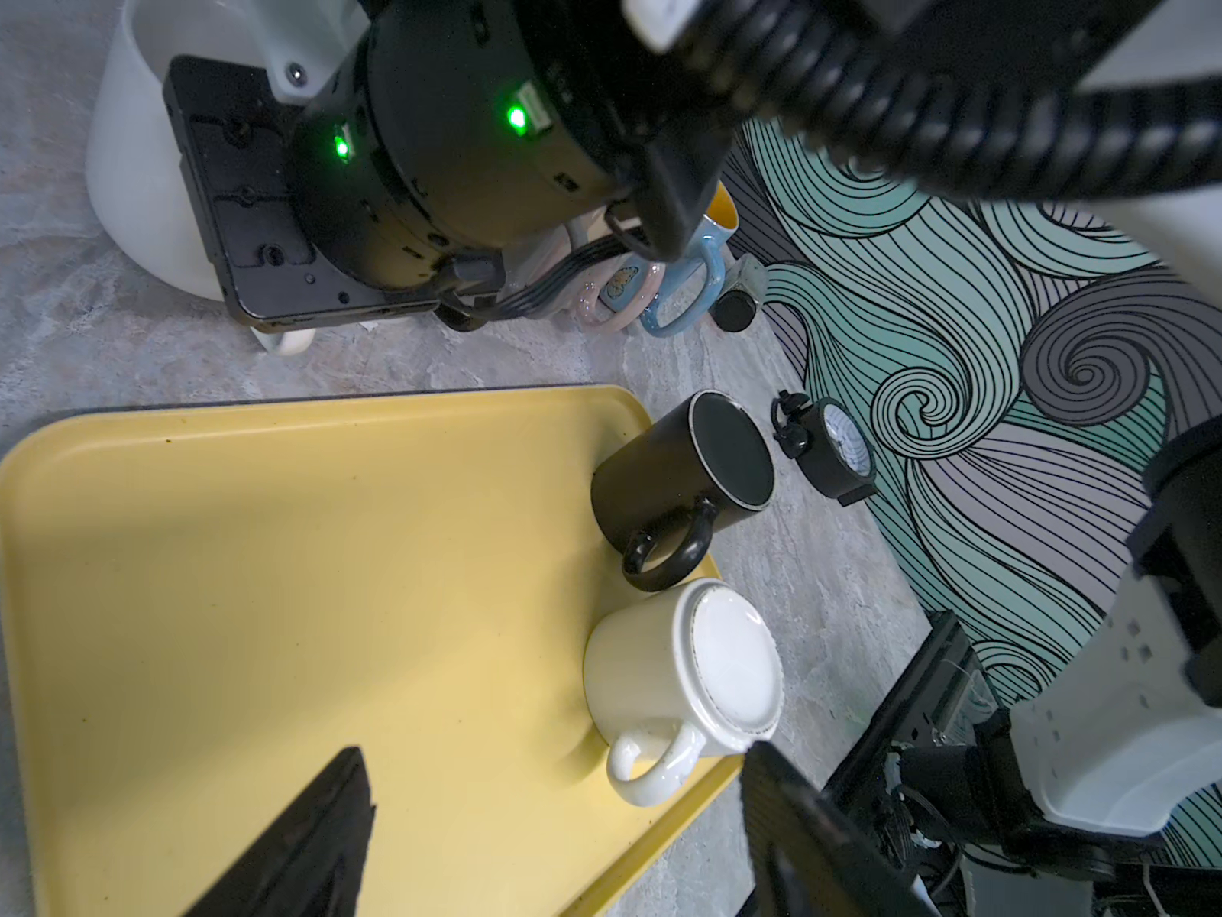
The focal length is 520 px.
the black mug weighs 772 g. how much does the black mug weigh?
the black mug weighs 772 g.
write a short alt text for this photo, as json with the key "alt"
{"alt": "a robot workspace with mugs, a yellow tray and a wall with a swirly pattern"}
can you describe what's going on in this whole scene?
a robot's gripper is over a yellow tray on a grey marbled surface, with a black mug and a white mug lying on their sides at the tray's edge. more mugs sit behind a black and white robot arm with green lights, and a small round dial stands near the wall. the wall has swirls in teal, grey and black.
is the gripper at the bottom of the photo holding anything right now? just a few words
no, nothing
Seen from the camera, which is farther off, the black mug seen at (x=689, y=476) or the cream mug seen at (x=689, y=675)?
the black mug
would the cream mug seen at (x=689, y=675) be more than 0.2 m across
no
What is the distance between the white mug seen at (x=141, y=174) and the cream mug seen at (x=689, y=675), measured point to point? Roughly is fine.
approx. 0.31 m
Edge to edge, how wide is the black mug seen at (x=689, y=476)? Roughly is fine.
approx. 0.08 m
